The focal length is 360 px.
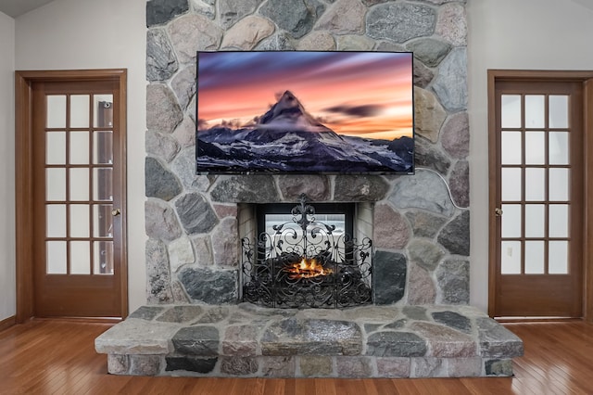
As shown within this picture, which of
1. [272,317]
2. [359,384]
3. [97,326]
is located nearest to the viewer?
[359,384]

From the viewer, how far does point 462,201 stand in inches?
101

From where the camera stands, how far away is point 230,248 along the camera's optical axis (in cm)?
257

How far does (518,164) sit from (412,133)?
1056mm

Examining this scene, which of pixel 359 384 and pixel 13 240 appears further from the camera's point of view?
pixel 13 240

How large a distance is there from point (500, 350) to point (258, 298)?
5.05ft

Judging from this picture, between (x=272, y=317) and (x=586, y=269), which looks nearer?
(x=272, y=317)

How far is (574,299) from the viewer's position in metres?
2.84

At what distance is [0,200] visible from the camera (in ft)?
8.87

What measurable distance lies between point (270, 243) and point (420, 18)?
6.65 feet

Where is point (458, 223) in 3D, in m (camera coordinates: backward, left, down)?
(-2.55, -1.16, 0.19)

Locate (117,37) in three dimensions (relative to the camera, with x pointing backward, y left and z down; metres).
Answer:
(-2.75, 1.38, -1.23)

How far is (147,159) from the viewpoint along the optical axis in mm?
2572

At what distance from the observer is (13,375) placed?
2.05m

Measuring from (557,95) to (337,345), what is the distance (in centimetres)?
261

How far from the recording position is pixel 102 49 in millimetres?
2770

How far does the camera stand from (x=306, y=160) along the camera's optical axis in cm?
246

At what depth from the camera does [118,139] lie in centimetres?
284

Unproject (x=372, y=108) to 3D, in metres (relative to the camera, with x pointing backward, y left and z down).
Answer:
(-2.45, -0.52, -0.61)

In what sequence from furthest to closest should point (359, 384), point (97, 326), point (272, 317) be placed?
1. point (97, 326)
2. point (272, 317)
3. point (359, 384)

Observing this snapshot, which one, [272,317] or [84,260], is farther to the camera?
[84,260]

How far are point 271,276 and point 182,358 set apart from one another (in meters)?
0.78

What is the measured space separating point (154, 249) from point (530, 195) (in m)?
2.94
